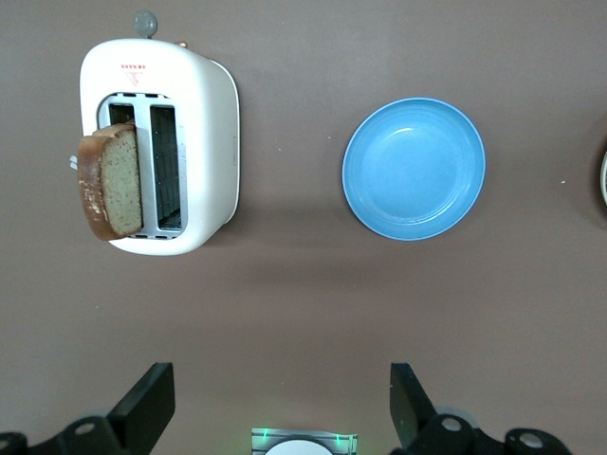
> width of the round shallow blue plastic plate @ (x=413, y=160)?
7.8 inches
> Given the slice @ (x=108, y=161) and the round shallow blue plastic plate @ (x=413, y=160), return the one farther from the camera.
the round shallow blue plastic plate
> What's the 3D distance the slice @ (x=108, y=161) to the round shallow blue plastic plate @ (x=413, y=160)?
15.2 inches
